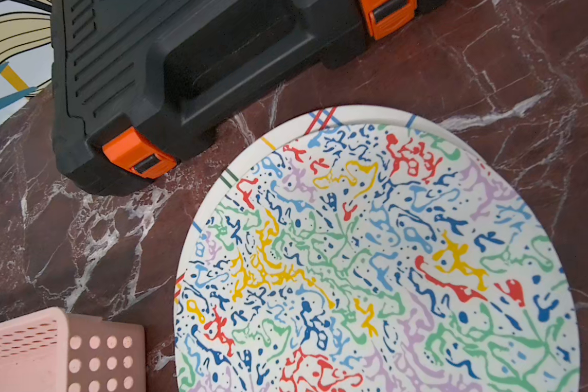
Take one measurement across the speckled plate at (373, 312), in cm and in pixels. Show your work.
Real span: about 25.6 cm
Opposite edges: (175, 326), (575, 326)
Span in pixels = 575 - 175 = 400 px
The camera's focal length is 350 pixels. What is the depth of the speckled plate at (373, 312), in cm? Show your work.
Depth = focal length * real span / span in pixels = 350 * 25.6 / 400 = 22.4 cm
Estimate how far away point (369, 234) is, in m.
0.24
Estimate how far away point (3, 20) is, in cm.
43.9
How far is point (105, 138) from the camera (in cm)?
28.6
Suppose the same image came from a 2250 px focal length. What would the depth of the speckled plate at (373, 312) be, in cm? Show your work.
Depth = focal length * real span / span in pixels = 2250 * 25.6 / 400 = 144.0 cm
